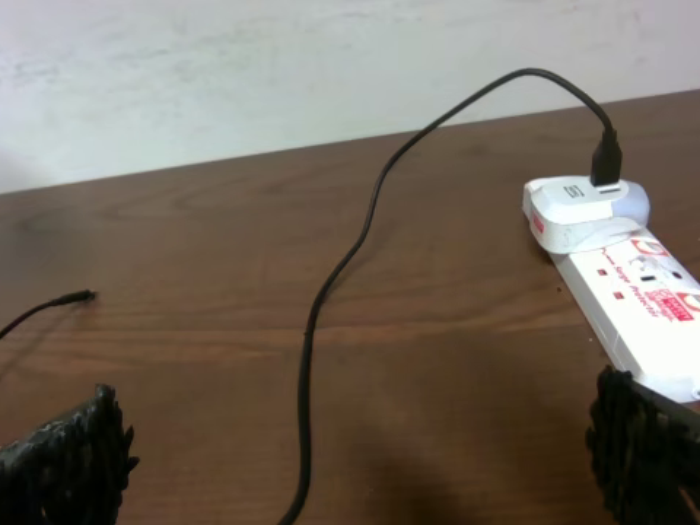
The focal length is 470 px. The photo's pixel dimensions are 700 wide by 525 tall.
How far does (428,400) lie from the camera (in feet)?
0.891

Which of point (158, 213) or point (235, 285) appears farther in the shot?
point (158, 213)

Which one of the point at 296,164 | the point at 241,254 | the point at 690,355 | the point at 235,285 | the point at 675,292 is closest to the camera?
the point at 690,355

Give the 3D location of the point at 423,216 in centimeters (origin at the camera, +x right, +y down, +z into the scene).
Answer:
(6.6, -4.1, 42.7)

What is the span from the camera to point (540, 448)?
9.35 inches

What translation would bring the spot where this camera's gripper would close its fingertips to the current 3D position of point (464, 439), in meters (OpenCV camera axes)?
(0.061, 0.058, 0.153)

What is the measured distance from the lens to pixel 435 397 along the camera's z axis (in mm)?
271

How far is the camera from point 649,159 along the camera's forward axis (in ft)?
1.454

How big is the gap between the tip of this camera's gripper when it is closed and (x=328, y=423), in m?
0.184

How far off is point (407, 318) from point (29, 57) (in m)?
0.539

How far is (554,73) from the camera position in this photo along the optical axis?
54.5 cm

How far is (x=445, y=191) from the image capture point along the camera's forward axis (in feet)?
1.498

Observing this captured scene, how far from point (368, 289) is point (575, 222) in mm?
149

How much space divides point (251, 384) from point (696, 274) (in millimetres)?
304

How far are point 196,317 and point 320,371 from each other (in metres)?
0.122

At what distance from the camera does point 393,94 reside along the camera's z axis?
1.846 feet

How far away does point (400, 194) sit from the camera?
466 millimetres

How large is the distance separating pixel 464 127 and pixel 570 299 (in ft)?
1.042

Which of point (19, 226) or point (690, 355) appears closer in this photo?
point (690, 355)

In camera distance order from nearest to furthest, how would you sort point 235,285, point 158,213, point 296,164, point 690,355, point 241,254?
point 690,355 → point 235,285 → point 241,254 → point 158,213 → point 296,164

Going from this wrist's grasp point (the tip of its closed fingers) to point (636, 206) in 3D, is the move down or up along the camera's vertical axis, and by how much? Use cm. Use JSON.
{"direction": "up", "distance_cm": 7.0}

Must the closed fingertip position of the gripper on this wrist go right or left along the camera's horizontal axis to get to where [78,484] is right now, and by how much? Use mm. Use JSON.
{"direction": "left", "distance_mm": 45}

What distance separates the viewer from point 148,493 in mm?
252

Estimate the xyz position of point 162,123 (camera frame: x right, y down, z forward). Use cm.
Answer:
(-23.3, -17.3, 58.4)

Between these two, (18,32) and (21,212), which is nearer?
(18,32)

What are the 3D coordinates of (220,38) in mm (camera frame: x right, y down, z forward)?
(-145, -252, 528)

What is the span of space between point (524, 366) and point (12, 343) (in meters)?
0.387
